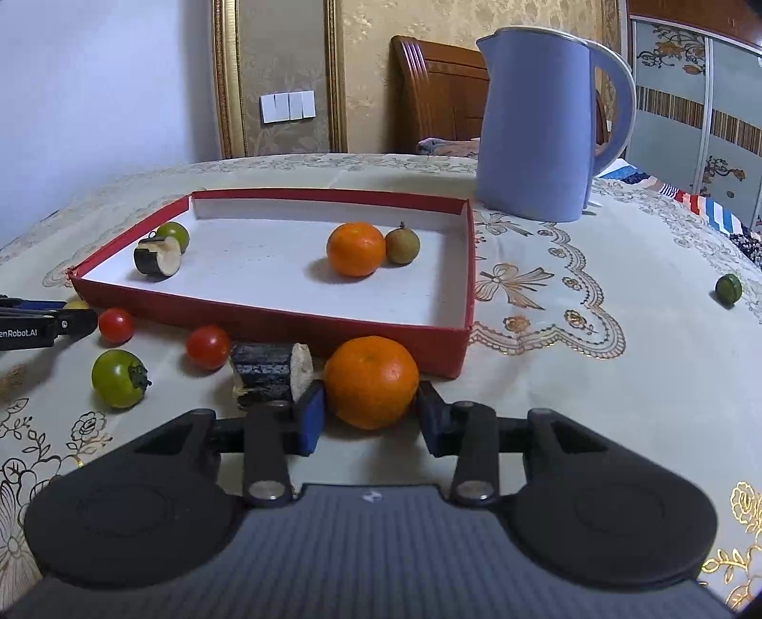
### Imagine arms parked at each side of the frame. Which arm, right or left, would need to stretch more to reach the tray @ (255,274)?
right

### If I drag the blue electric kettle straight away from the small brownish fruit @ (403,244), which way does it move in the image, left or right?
right

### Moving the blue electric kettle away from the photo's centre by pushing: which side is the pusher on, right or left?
left

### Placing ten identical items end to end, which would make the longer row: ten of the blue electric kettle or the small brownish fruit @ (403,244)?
the blue electric kettle

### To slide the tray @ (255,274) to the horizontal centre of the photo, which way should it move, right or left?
right

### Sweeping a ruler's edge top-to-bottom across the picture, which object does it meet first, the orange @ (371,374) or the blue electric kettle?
the blue electric kettle

